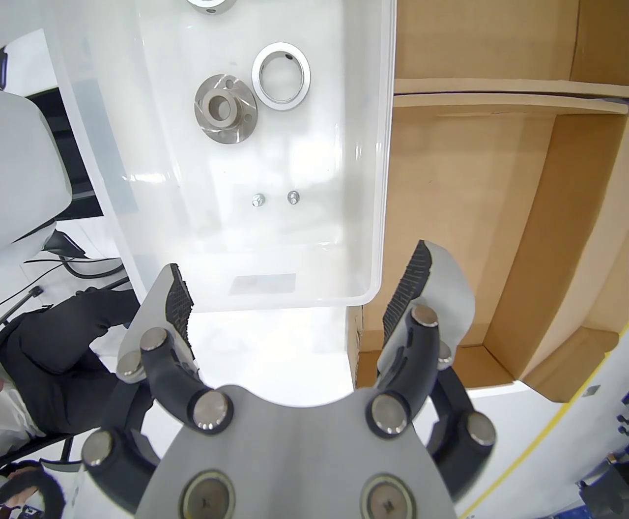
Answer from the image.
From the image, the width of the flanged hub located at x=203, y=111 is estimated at 5 cm.
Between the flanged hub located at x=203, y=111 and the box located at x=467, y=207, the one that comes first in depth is the flanged hub.
